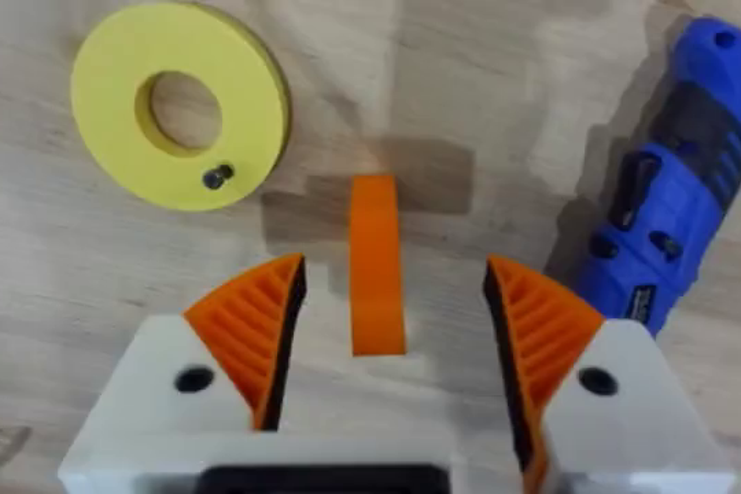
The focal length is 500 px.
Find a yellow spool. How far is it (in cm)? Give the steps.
Position in the image: (158, 39)
Opposite edges: (73, 107), (288, 107)
Apparent span = 288 - 73 = 215 px
True span ≈ 9.1 cm
Distance from the camera = focal length · true span / apparent span = 500 · 9.1 / 215 = 21.2 cm
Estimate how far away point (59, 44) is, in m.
0.216
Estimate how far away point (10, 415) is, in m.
0.308
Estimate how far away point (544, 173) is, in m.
0.249
